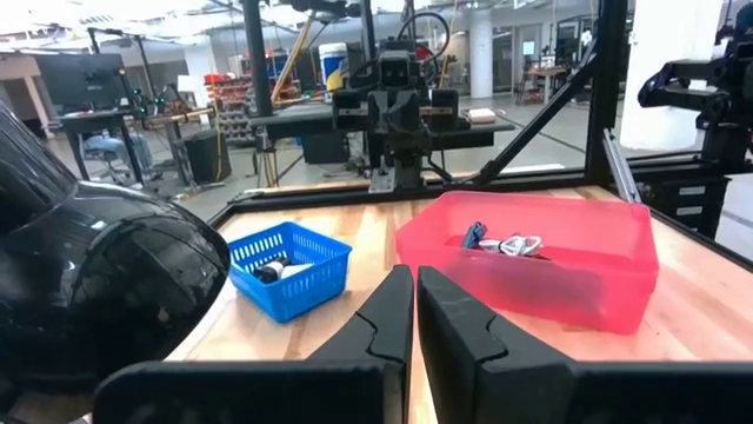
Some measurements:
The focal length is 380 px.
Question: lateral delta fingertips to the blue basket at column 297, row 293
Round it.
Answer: Should be 4in left.

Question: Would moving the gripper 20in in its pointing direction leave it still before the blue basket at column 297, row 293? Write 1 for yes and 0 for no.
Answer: 0

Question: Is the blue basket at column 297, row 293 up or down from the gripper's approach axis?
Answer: The gripper should go down.

